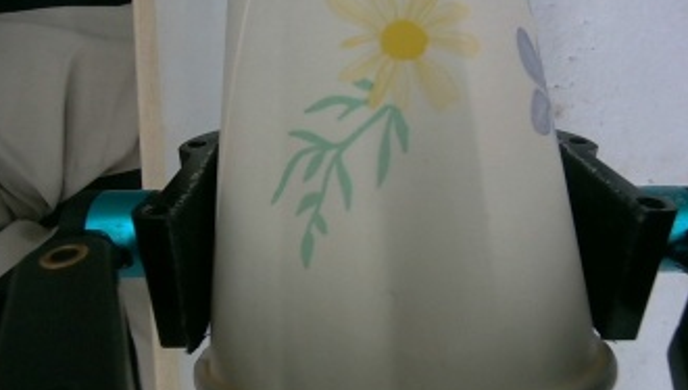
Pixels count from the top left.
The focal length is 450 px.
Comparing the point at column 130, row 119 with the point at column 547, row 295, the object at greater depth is the point at column 130, row 119.
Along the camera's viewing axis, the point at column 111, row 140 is 38.4 centimetres out.
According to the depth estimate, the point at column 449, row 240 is 6.3 centimetres from the camera.
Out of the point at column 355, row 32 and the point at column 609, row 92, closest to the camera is the point at column 355, row 32.
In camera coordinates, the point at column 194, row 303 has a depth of 8.1 centimetres.
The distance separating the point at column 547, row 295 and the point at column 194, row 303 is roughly 5.8 centimetres.
